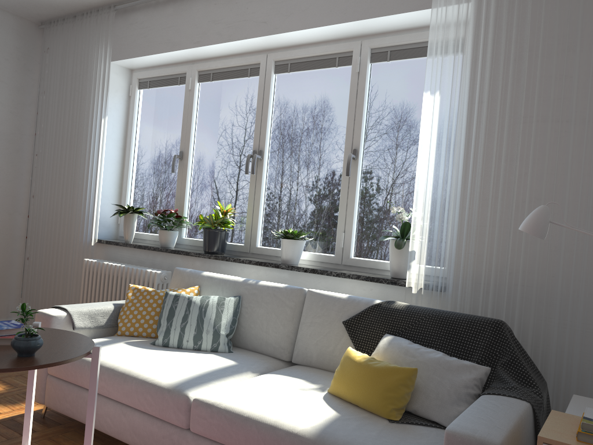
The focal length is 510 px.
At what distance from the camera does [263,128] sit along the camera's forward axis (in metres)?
3.72

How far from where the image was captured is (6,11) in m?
4.67

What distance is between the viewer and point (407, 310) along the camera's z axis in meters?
2.49

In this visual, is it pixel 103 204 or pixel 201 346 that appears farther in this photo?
pixel 103 204

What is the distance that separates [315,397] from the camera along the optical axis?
2.16m

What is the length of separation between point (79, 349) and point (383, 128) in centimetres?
222

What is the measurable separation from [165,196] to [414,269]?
7.83 ft

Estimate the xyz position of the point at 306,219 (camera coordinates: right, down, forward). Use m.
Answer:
(0.07, -0.08, 3.52)

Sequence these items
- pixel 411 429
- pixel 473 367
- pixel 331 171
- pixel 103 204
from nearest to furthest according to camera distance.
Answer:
pixel 411 429 < pixel 473 367 < pixel 331 171 < pixel 103 204

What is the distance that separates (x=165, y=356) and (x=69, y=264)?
2.27 m

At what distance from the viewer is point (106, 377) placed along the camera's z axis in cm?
244

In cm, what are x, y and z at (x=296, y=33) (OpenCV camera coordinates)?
(0, -130, 337)

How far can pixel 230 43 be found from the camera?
145 inches

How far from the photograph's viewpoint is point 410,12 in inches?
114

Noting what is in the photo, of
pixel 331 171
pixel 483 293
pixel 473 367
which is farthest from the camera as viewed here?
pixel 331 171

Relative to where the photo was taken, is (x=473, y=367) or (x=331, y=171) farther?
(x=331, y=171)

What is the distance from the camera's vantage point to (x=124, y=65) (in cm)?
445

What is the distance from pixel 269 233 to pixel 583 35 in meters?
2.21

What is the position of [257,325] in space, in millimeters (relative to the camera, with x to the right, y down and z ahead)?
(-219, 529, 2878)

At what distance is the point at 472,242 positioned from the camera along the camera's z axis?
2581 millimetres

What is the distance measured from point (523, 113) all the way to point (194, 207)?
2.53 metres

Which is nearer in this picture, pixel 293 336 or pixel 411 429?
pixel 411 429

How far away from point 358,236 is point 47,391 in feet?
6.51
